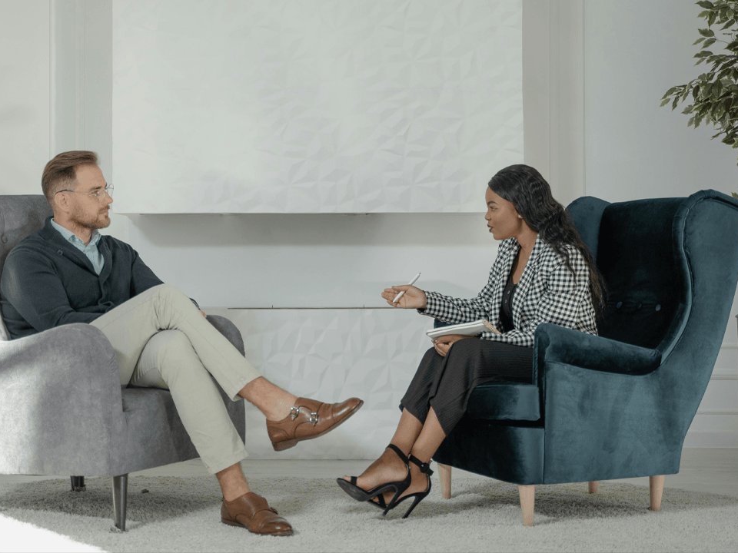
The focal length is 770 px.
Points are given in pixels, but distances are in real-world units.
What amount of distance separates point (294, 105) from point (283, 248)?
0.73 meters

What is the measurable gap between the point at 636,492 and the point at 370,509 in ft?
3.12

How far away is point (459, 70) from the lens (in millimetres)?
3319

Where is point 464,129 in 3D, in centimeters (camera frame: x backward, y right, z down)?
(-333, 41, -63)

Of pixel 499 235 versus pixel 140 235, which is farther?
pixel 140 235

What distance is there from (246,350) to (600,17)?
2305 millimetres

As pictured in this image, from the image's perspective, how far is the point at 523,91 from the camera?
12.4ft

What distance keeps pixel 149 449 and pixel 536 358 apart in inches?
43.2

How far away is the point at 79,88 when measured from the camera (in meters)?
3.67

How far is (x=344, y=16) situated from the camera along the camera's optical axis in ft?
10.8

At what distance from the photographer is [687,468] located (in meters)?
3.14

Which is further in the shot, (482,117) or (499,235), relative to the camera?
(482,117)

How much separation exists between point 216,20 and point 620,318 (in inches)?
81.0

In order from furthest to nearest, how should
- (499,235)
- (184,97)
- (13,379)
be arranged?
1. (184,97)
2. (499,235)
3. (13,379)

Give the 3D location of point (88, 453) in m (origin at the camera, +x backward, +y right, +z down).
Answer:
(-2.02, -0.75, 0.47)

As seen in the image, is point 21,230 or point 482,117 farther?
point 482,117

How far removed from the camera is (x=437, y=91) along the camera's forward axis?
332 centimetres

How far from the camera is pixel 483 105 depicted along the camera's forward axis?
3326mm

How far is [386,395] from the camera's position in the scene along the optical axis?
132 inches

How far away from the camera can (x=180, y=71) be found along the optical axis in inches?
128

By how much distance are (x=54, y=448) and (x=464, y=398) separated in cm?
113

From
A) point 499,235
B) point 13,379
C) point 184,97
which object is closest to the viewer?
point 13,379

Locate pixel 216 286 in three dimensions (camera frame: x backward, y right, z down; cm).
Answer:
(-367, -74, 5)
